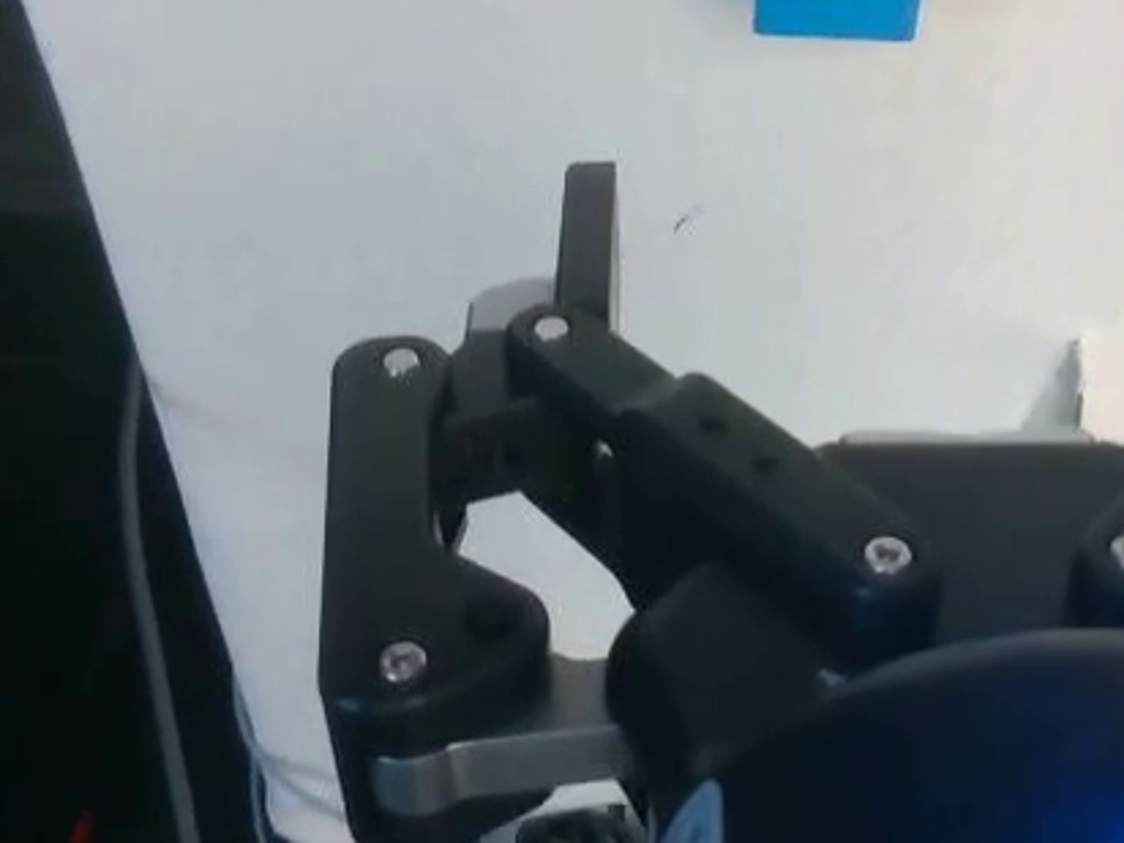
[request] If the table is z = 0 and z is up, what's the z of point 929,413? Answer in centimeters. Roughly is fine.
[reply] It's 0 cm up.
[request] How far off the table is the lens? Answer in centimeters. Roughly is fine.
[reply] The camera is at 50 cm.
